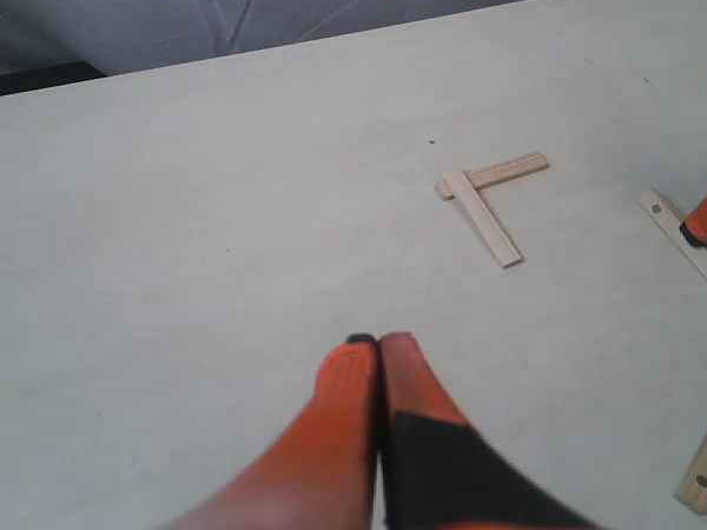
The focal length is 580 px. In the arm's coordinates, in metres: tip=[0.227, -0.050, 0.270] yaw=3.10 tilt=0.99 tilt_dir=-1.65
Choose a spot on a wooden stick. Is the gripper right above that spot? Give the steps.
Wooden stick: pixel (501, 246)
Spot straight below the gripper: below the picture
Offset right in the picture ≈ 0.122 m
Offset up in the picture ≈ 0.228 m
Picture right, in the arm's axes = (cos(yaw), sin(yaw)) = (cos(3.10), sin(3.10)) = (-0.999, 0.042)
Picture up, in the arm's axes = (-sin(yaw), cos(yaw)) = (-0.042, -0.999)
Move = offset right · picture right + offset up · picture up = 0.122 · (-0.999, 0.042) + 0.228 · (-0.042, -0.999) = (-0.131, -0.223) m
New position = tip + move = (0.227, -0.050) + (-0.131, -0.223) = (0.096, -0.273) m
Distance to move = √((-0.131)² + (-0.223)²) = 0.259 m
Lined up (within 0.02 m)? 0.259 ≥ 0.02, so no
